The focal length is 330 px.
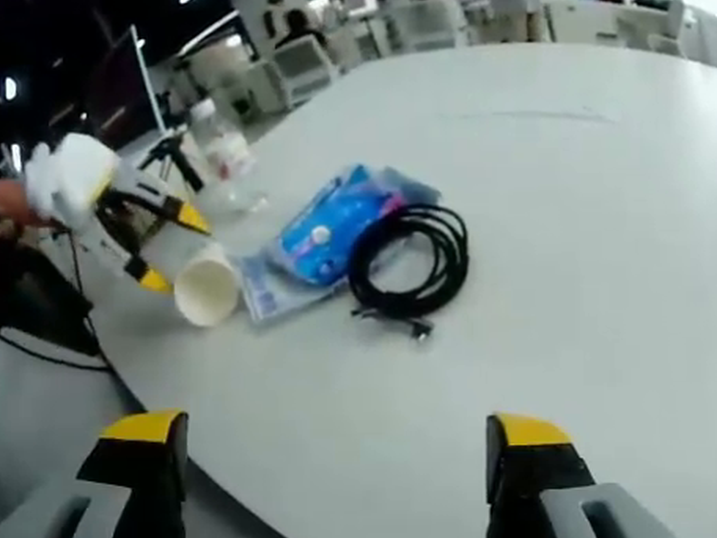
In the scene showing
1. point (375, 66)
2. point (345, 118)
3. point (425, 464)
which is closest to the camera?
point (425, 464)

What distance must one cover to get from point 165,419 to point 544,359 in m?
0.211

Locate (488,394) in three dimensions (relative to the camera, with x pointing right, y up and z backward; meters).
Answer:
(0.083, -0.079, -0.189)

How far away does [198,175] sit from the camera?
75.5cm

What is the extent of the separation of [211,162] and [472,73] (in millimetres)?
595

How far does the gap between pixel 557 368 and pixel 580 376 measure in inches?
0.71

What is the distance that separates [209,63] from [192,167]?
4.180 meters

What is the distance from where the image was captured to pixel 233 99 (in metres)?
3.813

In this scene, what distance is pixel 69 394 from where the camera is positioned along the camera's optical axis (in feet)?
0.788

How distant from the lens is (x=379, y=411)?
206 millimetres

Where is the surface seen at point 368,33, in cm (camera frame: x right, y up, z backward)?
(15.5, 233.7, -272.4)

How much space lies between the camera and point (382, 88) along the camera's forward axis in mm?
724

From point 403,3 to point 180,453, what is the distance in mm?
3116

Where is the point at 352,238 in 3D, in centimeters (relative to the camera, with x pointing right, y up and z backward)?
(-0.5, 2.9, -32.0)

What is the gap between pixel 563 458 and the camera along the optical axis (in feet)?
0.217

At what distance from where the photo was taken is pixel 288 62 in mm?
2819

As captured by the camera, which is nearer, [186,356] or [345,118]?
[186,356]

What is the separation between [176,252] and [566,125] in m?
0.615

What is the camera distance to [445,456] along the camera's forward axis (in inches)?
6.69

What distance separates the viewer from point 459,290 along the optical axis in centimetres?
25.3

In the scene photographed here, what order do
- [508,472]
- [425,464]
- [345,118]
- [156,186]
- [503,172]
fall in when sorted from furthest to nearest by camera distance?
[345,118]
[503,172]
[156,186]
[425,464]
[508,472]

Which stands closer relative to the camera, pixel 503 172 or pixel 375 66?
pixel 503 172
